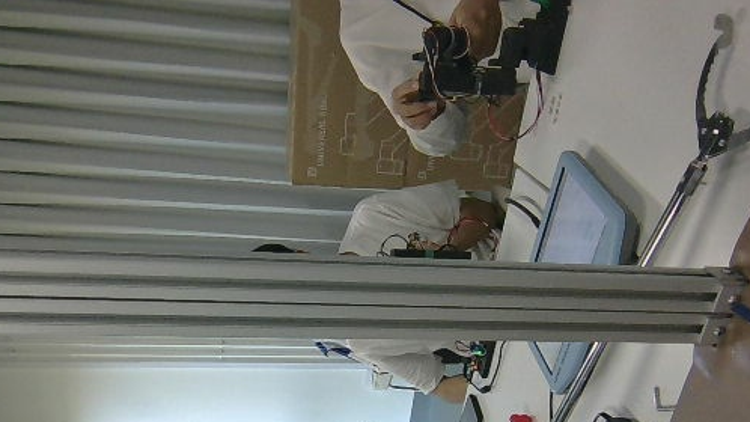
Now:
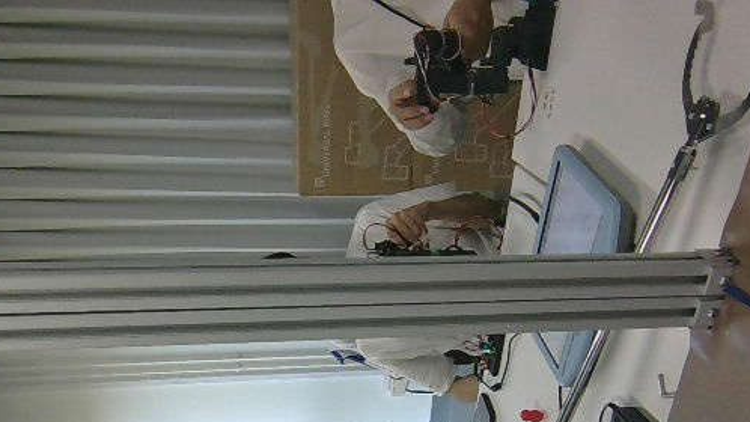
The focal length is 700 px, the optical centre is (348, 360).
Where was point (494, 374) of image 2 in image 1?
[484, 376]
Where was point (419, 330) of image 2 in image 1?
[426, 334]
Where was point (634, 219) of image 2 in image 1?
[638, 230]
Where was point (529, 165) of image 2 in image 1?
[531, 168]
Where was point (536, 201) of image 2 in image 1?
[537, 205]
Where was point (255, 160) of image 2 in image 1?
[248, 146]
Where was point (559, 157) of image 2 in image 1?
[564, 163]
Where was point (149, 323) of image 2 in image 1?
[152, 314]
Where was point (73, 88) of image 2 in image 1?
[66, 62]
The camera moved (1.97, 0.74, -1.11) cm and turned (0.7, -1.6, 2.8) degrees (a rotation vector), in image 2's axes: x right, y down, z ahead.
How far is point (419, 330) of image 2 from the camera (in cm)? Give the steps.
Match in image 1: (426, 334)
Lens distortion: small
Corrected for the turn = (426, 334) rotated by (-0.7, 1.6, -2.8) degrees = (445, 338)
Disparity in x = 445 - 419 = 26 px
Pixels from centre = 445 - 348 = 97 px
Depth = (focal length × move right - pixels from centre × move ahead) / disparity = (700 × 1.97 - 97 × (-1.11)) / 26 = (1379 - (-107.67)) / 26 = 1486.67 / 26 = 57.2 cm
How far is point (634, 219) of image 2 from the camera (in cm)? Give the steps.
Match in image 1: (638, 230)
Lens distortion: small
Corrected for the turn = (638, 230) rotated by (-0.7, 1.6, -2.8) degrees = (654, 223)
Disparity in x = 654 - 634 = 20 px
Pixels from centre = 654 - 348 = 306 px
Depth = (focal length × move right - pixels from centre × move ahead) / disparity = (700 × 1.97 - 306 × (-1.11)) / 20 = (1379 - (-339.66)) / 20 = 1718.66 / 20 = 85.9 cm
